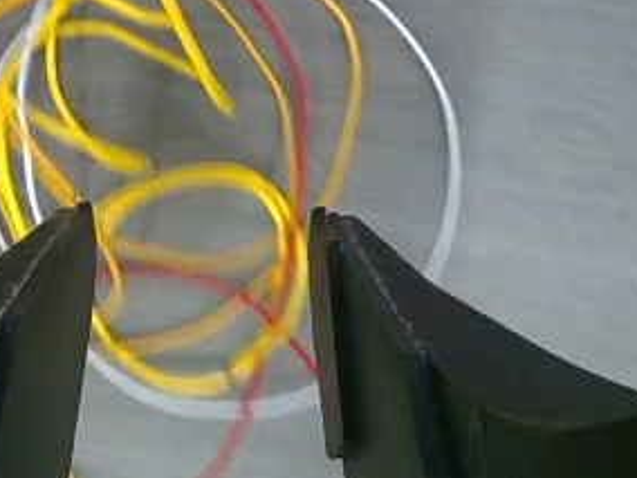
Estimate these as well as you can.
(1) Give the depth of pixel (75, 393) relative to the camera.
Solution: Its depth is about 0.13m.
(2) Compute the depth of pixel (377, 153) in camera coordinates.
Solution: I'd say 0.26m.
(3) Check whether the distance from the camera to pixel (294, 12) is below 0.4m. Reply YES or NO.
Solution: YES.
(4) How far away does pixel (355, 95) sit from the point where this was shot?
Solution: Maybe 0.26m.
